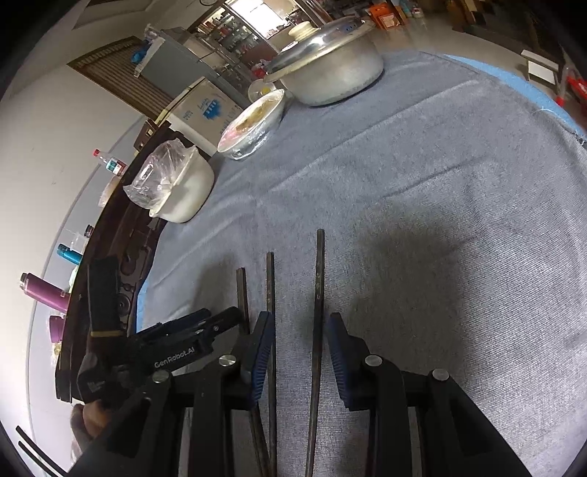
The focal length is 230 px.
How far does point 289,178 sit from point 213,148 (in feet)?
5.156

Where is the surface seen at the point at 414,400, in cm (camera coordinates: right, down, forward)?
(4.4, 5.3, 6.4)

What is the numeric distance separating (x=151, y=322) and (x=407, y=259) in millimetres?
462

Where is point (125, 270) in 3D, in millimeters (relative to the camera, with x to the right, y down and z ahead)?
(-451, 30, 466)

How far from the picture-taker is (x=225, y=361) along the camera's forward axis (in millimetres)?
79

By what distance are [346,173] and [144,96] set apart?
2.871 metres

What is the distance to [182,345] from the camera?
5.65 inches

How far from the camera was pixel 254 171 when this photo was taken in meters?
0.346

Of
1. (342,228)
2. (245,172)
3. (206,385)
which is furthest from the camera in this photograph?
(245,172)

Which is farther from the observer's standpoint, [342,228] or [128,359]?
[342,228]

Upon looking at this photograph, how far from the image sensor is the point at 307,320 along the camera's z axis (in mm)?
179

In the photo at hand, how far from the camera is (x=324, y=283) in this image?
184 millimetres

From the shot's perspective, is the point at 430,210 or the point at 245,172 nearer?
the point at 430,210

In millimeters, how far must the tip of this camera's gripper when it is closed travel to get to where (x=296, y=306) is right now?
63

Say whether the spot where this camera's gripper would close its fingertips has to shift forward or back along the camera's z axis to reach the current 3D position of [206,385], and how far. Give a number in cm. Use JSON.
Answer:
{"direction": "back", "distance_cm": 6.5}

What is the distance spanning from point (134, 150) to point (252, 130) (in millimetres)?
1944

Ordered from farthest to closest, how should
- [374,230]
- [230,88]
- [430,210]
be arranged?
1. [230,88]
2. [374,230]
3. [430,210]

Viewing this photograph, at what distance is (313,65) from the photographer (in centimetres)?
22.7

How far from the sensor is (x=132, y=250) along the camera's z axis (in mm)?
499

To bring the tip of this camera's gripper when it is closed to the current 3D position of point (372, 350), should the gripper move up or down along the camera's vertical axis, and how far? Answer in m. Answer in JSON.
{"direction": "down", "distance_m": 0.026}

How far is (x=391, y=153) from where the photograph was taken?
19.4cm

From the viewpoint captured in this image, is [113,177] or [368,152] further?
[113,177]

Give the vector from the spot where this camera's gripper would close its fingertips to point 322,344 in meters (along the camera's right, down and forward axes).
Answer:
(0.018, 0.029, 0.034)

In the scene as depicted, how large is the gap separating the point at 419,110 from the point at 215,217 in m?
0.345

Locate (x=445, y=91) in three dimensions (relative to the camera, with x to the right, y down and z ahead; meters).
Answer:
(0.184, -0.207, 0.174)

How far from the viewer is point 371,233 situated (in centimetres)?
17.5

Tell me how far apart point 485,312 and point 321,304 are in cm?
12.5
